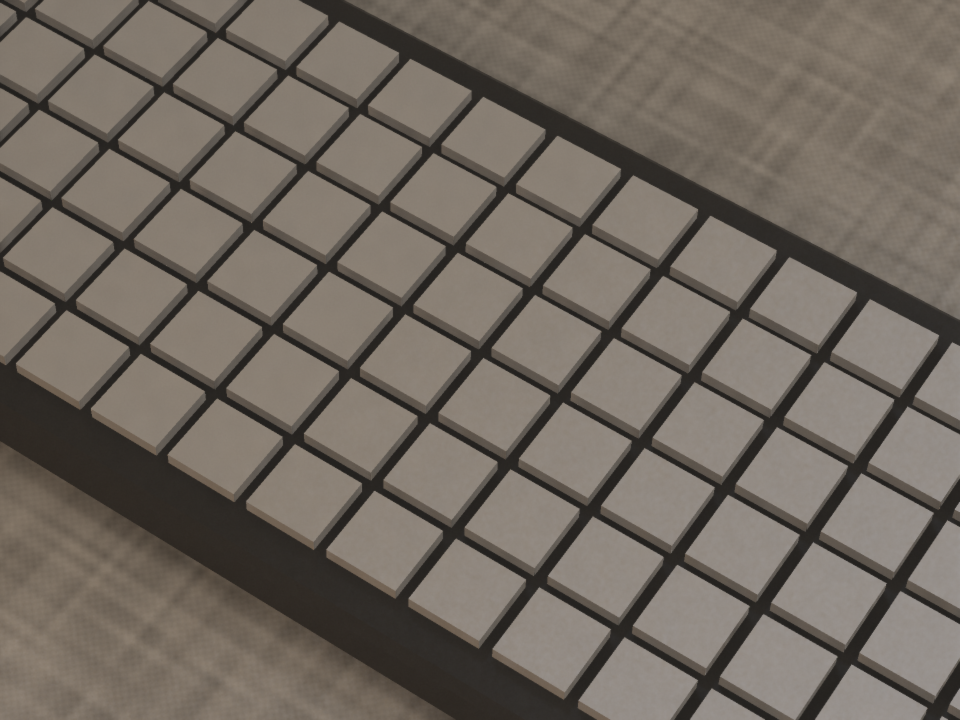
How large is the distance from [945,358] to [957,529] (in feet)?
0.13

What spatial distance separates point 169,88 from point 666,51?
0.11 meters

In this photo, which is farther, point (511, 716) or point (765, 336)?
point (765, 336)

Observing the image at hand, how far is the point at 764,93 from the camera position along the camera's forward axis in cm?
59.3

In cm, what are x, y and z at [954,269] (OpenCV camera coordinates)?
(10.2, -1.9, 56.6)

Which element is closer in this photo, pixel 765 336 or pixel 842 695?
pixel 842 695

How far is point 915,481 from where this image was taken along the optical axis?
515mm

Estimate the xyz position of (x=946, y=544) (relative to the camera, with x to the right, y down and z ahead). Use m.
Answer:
(0.090, 0.035, 0.507)

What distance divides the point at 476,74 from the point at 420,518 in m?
0.12

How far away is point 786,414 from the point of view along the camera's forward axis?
52.3 centimetres

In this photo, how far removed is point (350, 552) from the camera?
19.80 inches

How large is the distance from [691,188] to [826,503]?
3.20 inches

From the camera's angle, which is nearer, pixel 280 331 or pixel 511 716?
pixel 511 716

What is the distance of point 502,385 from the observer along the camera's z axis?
1.725ft

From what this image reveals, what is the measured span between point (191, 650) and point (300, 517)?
33 millimetres

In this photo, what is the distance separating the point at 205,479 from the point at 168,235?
0.196ft

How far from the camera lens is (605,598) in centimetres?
49.8

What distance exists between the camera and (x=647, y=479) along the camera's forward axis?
1.686 feet

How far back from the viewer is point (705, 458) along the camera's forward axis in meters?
0.52

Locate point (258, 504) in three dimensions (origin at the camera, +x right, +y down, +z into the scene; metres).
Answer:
(-0.043, 0.028, 0.509)

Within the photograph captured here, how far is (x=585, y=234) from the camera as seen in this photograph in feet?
1.81
